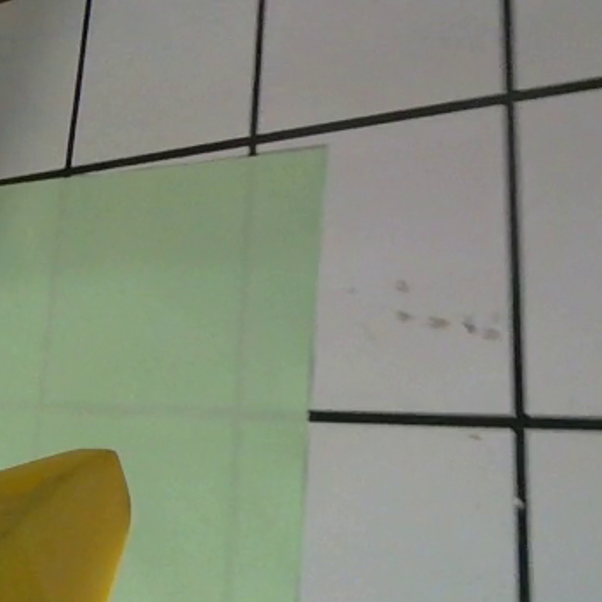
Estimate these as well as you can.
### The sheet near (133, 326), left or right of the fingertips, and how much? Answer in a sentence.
The arm's lateral step to align the jaws with the sheet near (133, 326) is 10.7cm left.

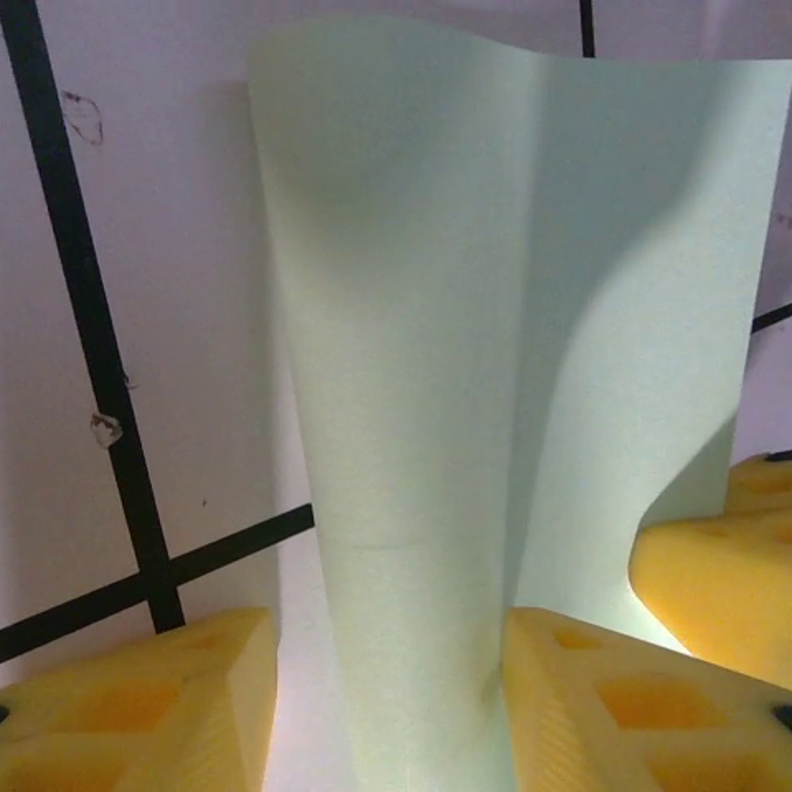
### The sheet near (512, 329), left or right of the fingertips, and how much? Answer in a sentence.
The arm's lateral step to align the jaws with the sheet near (512, 329) is 2.0cm right.

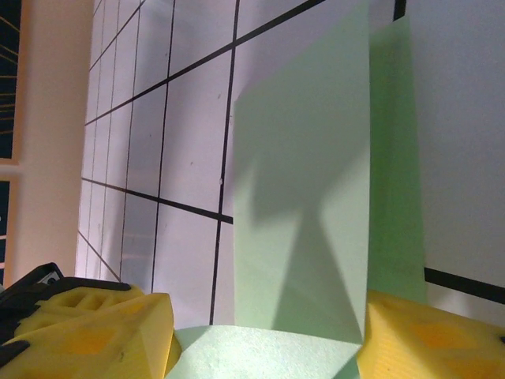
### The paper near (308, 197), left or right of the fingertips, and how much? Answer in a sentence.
The arm's lateral step to align the jaws with the paper near (308, 197) is 2.0cm right.

